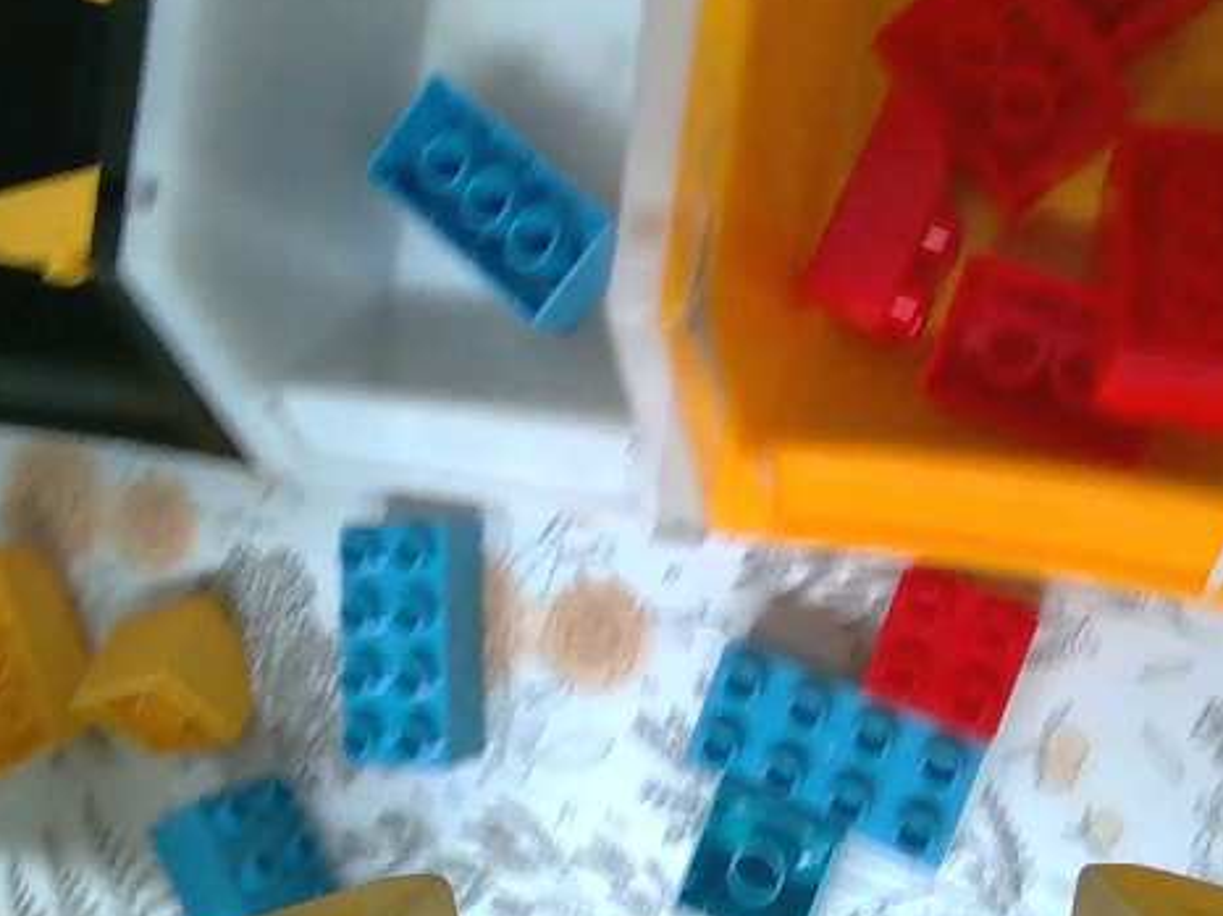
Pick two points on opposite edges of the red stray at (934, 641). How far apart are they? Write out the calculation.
Actual size: about 3.2 cm
Opposite edges: (882, 622), (1020, 673)
Size in pixels = sqrt((1020 - 882)^2 + (673 - 622)^2) = 147 px
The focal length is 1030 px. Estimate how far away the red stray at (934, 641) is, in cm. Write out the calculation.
Depth = focal length * actual size / size in pixels = 1030 * 3.2 / 147 = 22.4 cm
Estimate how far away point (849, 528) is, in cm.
21.4
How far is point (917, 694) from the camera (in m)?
0.23
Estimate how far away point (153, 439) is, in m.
0.27
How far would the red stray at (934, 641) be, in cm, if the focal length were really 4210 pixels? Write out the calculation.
Depth = focal length * actual size / size in pixels = 4210 * 3.2 / 147 = 91.6 cm
